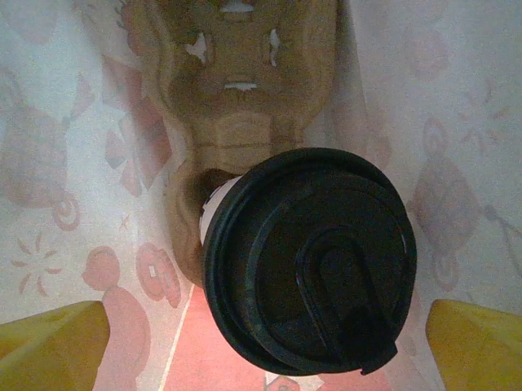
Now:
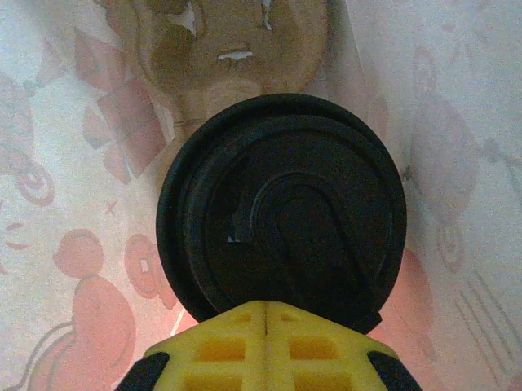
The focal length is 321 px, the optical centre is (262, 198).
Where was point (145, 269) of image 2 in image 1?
[153, 274]
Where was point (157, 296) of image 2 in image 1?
[164, 298]
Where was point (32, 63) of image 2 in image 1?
[67, 97]
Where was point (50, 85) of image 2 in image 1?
[80, 114]
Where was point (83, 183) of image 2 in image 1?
[105, 203]
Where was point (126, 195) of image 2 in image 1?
[138, 208]
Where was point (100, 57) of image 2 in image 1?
[121, 78]
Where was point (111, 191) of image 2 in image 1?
[126, 206]
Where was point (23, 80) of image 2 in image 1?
[61, 117]
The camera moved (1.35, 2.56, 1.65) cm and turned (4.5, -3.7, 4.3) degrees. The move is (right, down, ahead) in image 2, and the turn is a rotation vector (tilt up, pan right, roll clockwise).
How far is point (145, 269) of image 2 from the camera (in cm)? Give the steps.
Match in image 1: (153, 274)
Lens distortion: small
Corrected for the turn = (153, 274) rotated by (-4.5, 3.7, -4.3) degrees = (180, 307)
Parallax in y = 307 - 269 = 38 px
Pixels from centre = 307 - 198 = 109 px
Depth = (focal length × move down - pixels from centre × move ahead) / parallax = (321 × 2.56 - 109 × 1.65) / 38 = (821.76 - 179.85) / 38 = 641.91 / 38 = 16.9 cm
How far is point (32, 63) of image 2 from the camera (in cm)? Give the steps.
Match in image 1: (67, 97)
Lens distortion: small
Corrected for the turn = (67, 97) rotated by (-4.5, 3.7, -4.3) degrees = (92, 140)
Parallax in y = 140 - 63 = 77 px
Pixels from centre = 140 - 198 = -58 px
Depth = (focal length × move down - pixels from centre × move ahead) / parallax = (321 × 2.56 - (-58) × 1.65) / 77 = (821.76 - (-95.7)) / 77 = 917.46 / 77 = 11.9 cm
